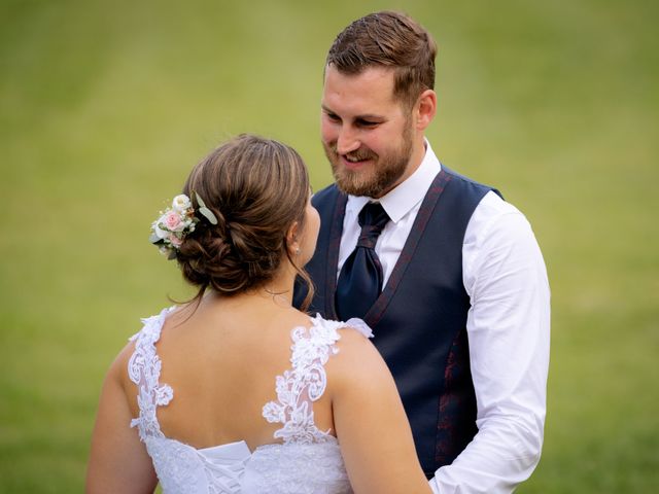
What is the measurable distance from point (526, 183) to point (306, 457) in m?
19.7

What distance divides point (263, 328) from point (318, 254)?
4.78ft

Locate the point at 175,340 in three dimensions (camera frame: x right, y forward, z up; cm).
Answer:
(-39, 473, -24)

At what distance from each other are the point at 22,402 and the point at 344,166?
8780 mm

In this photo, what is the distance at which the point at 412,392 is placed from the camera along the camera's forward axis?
5363 mm

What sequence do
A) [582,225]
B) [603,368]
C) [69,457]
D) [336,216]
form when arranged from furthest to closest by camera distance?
[582,225], [603,368], [69,457], [336,216]

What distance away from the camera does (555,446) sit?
1278cm

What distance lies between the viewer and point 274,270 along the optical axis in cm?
471

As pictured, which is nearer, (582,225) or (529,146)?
(582,225)

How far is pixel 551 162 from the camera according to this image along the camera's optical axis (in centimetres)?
2517

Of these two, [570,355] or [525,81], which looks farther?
[525,81]

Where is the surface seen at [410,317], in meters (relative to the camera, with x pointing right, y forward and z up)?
(0.23, 5.41, -0.20)

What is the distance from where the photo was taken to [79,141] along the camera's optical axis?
26.4 m

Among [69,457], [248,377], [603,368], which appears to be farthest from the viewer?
[603,368]

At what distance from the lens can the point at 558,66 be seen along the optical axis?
2958cm

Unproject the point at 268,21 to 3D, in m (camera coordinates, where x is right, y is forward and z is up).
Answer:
(-1.05, 32.12, 3.89)

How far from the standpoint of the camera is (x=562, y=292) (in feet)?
62.1

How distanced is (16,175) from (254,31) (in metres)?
8.16

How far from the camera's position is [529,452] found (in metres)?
5.19

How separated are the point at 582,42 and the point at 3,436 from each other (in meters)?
19.1

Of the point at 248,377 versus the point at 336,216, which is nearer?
the point at 248,377

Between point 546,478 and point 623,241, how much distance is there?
9570 mm

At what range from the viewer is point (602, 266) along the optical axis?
19953 millimetres
